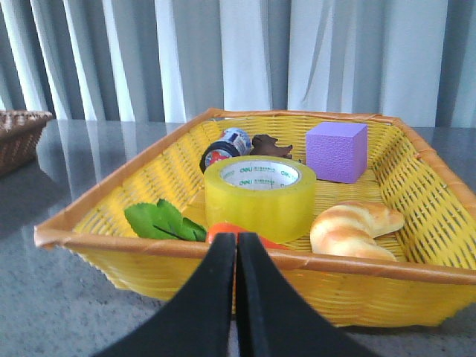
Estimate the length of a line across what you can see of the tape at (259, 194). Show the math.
Real span ≈ 10.3 cm
Opposite edges: (205, 192), (315, 204)
Span in the image = √((315 - 205)² + (204 - 192)²) = 111 px
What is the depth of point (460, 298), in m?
0.204
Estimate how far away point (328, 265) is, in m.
0.192
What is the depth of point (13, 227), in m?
0.395
